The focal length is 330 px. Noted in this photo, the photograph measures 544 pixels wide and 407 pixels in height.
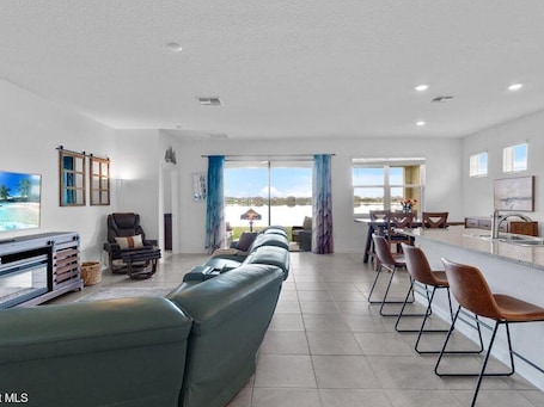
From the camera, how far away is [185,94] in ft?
14.1

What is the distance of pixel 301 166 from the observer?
777cm

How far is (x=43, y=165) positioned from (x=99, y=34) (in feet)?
8.53

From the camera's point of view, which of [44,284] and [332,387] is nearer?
[332,387]

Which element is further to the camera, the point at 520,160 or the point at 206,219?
the point at 206,219

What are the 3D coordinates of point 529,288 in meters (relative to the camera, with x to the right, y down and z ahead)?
(1.76, 0.58, 2.23)

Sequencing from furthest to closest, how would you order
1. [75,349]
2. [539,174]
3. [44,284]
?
[539,174] > [44,284] > [75,349]

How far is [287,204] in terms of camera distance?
7905 millimetres

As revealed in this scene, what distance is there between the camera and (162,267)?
6018mm

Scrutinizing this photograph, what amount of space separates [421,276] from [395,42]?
2.02 metres

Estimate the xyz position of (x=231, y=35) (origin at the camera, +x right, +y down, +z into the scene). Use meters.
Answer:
(-0.33, -1.39, 2.71)

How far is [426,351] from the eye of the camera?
2652 millimetres

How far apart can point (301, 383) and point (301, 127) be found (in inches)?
190

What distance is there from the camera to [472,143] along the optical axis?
7.03m

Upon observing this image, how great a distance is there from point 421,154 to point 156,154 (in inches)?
228

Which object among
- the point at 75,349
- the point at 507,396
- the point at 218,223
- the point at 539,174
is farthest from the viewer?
the point at 218,223

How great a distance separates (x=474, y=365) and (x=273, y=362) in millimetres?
1500

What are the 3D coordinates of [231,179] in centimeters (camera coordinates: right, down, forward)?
(-95, -57, 779)

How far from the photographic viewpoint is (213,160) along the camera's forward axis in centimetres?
748

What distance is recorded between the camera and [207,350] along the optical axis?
1.47 m

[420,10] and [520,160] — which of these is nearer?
[420,10]

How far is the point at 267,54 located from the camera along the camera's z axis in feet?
10.0

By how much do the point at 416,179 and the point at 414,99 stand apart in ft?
11.9
